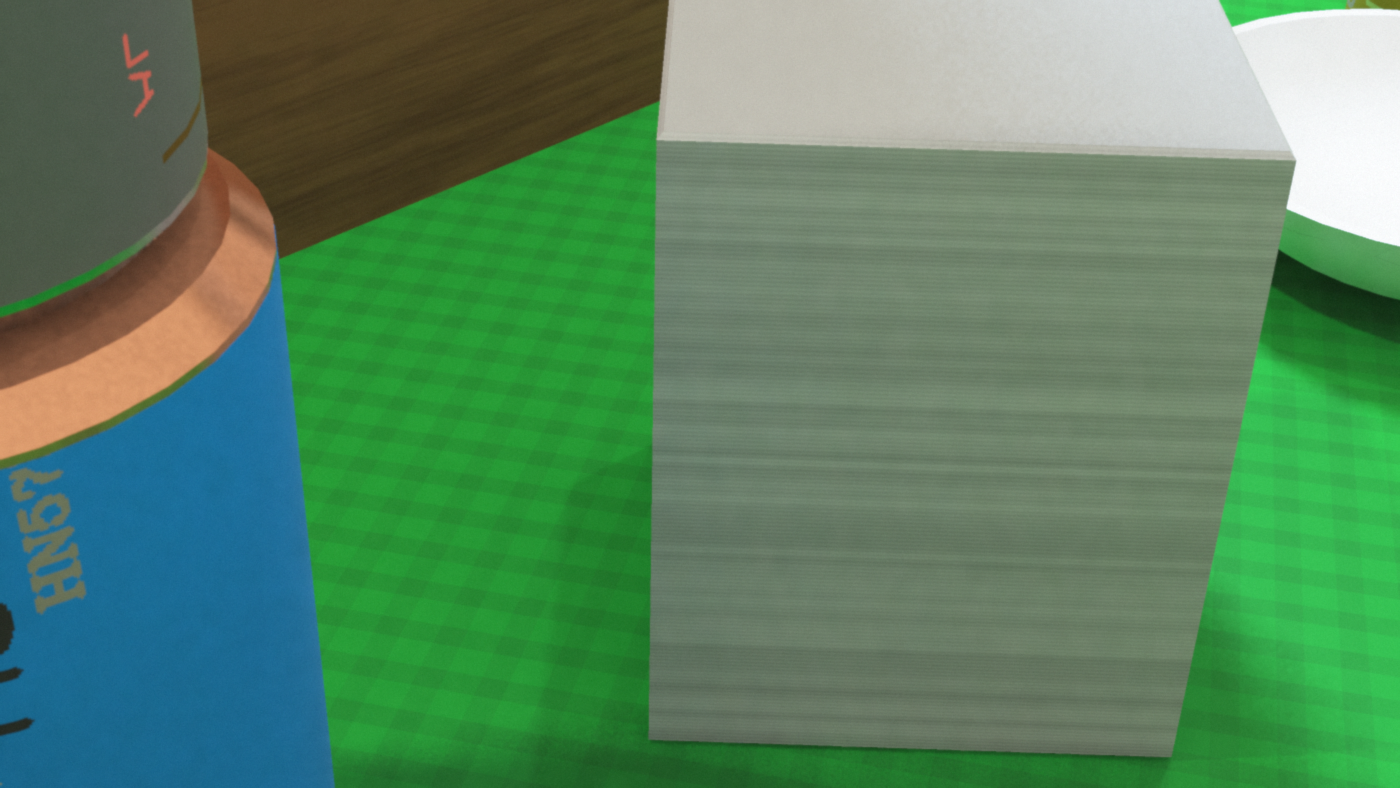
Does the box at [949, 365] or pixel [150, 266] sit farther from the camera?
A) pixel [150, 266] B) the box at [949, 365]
B
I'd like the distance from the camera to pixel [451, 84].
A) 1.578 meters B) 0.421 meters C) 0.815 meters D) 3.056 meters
B
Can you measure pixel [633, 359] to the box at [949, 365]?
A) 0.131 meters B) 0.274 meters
A
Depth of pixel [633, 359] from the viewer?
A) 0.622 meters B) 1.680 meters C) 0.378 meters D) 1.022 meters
C
